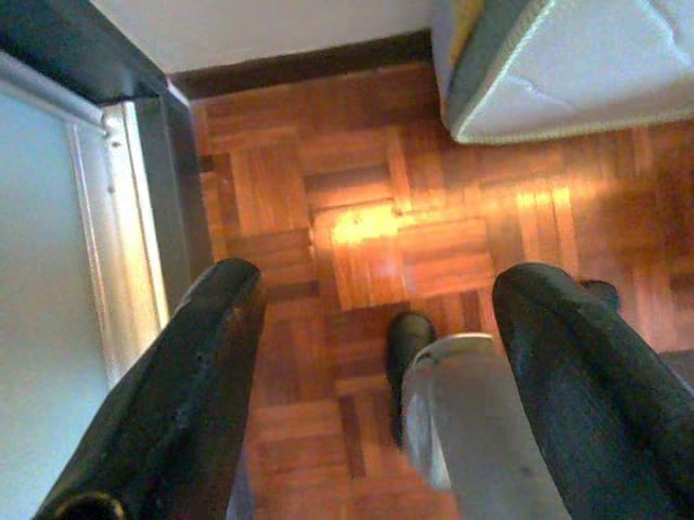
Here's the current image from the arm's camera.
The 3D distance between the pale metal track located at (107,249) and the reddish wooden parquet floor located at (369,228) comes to 35.1cm.
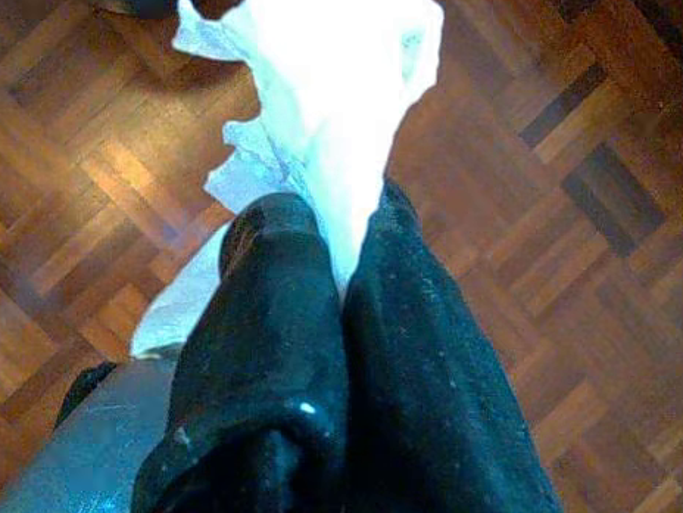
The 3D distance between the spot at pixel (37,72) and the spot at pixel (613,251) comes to 67.2cm.
